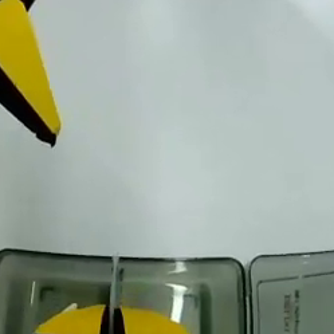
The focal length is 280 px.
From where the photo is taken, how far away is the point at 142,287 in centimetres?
15.2

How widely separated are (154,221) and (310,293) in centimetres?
10.7

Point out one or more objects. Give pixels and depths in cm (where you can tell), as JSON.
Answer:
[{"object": "open plastic box", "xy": [6, 270], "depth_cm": 10.9}, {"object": "table", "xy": [245, 94], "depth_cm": 25.5}, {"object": "thin clear divider", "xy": [112, 279]}]

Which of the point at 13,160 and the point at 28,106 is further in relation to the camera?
the point at 13,160

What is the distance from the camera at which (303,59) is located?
30.9 centimetres

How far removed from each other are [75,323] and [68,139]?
153 millimetres

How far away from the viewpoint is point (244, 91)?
0.257m

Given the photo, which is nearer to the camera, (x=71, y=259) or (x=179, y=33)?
(x=71, y=259)

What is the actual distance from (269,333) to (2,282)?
0.134 metres

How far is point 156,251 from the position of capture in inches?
6.60

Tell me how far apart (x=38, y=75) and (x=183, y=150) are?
0.147m

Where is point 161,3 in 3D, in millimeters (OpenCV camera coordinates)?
(2, -226, 346)

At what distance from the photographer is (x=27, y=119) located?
0.075 meters

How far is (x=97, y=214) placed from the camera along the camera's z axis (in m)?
0.177

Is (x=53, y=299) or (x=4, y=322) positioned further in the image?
(x=53, y=299)

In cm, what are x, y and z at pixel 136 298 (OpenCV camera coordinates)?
(-1.5, 7.5, 14.8)

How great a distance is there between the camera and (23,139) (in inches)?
7.98

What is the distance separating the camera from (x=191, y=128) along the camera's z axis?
224 millimetres
